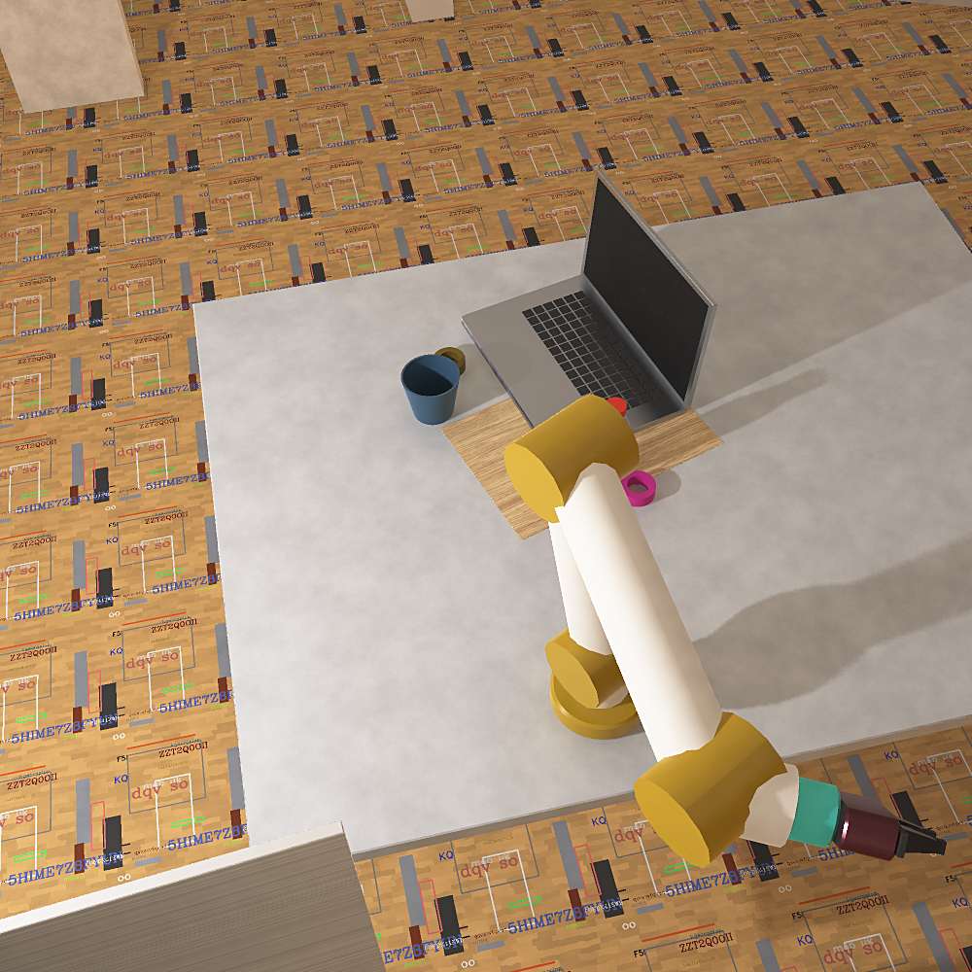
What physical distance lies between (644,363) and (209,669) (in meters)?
1.03

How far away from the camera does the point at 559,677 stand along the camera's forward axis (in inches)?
58.70

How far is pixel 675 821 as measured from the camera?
1.08m

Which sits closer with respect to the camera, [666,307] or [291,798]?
[291,798]

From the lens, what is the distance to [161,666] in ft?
7.62

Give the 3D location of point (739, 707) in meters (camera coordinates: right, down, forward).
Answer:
(0.322, 0.281, 1.548)

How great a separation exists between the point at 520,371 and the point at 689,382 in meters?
0.27

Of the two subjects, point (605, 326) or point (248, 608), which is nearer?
point (248, 608)

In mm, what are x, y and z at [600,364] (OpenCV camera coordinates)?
(179, -191, 1906)

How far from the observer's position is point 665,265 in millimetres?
1773

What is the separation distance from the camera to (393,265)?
3.01 m

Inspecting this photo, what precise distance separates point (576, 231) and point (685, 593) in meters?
1.62

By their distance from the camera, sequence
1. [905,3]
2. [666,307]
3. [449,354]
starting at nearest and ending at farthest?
[666,307] → [449,354] → [905,3]

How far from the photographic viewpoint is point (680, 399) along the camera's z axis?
1.85 m

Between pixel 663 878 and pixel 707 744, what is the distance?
1.05 metres

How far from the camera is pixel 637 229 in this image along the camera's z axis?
5.964 ft

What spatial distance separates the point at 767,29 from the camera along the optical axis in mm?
3605
